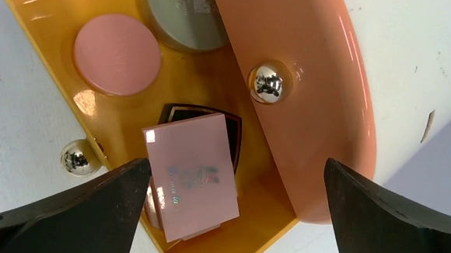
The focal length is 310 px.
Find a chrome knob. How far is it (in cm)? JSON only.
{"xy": [270, 82], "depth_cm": 15.0}
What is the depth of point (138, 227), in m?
0.332
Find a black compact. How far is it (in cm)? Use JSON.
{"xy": [234, 126], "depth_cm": 25.0}
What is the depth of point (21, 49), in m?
0.267
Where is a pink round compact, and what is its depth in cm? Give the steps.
Pixel: (117, 55)
Edges: (73, 54), (161, 54)
Size in the image = 161 - 73 = 88 px
Real size: about 5.5 cm
Depth = focal length * real size / size in the image = 310 * 5.5 / 88 = 19.4 cm
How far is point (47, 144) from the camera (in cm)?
28.3
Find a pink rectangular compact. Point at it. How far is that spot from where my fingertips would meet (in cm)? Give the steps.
Where the fingertips would meet: at (236, 165), depth: about 14.9 cm
Pink rectangular compact: at (192, 176), depth: about 20.0 cm
Ahead = object depth - fingertip depth = 20.0 - 14.9 = 5.1 cm
Right of the fingertips: about -3.1 cm
Down from the fingertips: about 1.3 cm
Straight-line distance = sqrt(ahead^2 + right^2 + down^2) = sqrt(5.1^2 + (-3.1)^2 + 1.3^2) = 6.1 cm
